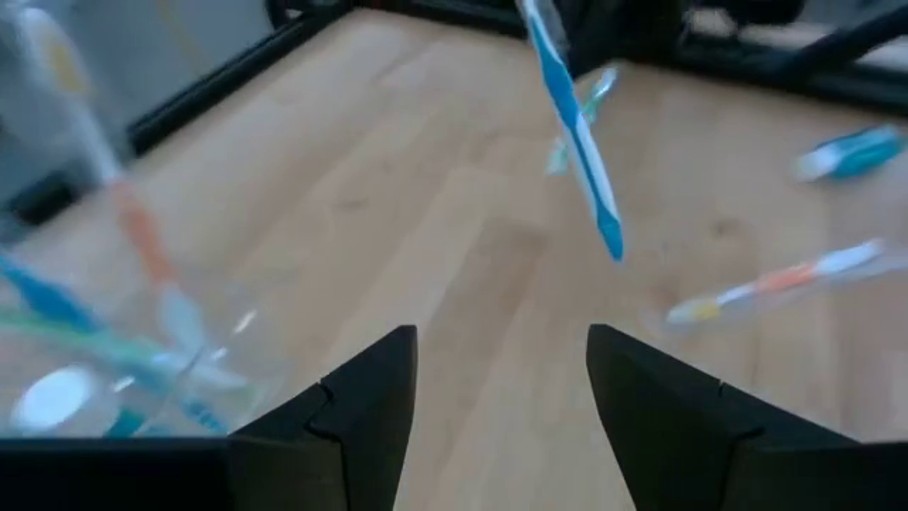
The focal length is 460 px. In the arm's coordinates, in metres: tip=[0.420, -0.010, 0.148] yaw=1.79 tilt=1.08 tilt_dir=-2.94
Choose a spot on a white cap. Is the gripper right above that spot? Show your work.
White cap: pixel (67, 406)
Spot straight below the gripper: (468, 507)
Gap right in the image ≈ -0.141 m
Gap up in the image ≈ 0.007 m
Image right, in the arm's axes = (cos(yaw), sin(yaw)) = (cos(1.79), sin(1.79)) = (-0.217, 0.976)
Image up, in the arm's axes = (-sin(yaw), cos(yaw)) = (-0.976, -0.217)
Move = gap right × image right + gap up × image up = -0.141 × (-0.217, 0.976) + 0.007 × (-0.976, -0.217) = (0.024, -0.139) m
Goal = tip + move = (0.420, -0.010) + (0.024, -0.139) = (0.444, -0.149) m
Distance to move = √(0.024² + (-0.139)²) = 0.141 m
Lined up (within 0.02 m)? 0.141 ≥ 0.02, so no
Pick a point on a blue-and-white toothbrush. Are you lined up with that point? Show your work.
Blue-and-white toothbrush: pixel (556, 77)
Spot straight below the gripper: (468, 507)
Gap right in the image ≈ 0.039 m
Gap up in the image ≈ 0.161 m
Image right, in the arm's axes = (cos(yaw), sin(yaw)) = (cos(1.79), sin(1.79)) = (-0.217, 0.976)
Image up, in the arm's axes = (-sin(yaw), cos(yaw)) = (-0.976, -0.217)
Move = gap right × image right + gap up × image up = 0.039 × (-0.217, 0.976) + 0.161 × (-0.976, -0.217) = (-0.166, 0.003) m
Goal = tip + move = (0.420, -0.010) + (-0.166, 0.003) = (0.254, -0.007) m
Distance to move = √((-0.166)² + 0.003²) = 0.166 m
Lined up (within 0.02 m)? 0.166 ≥ 0.02, so no
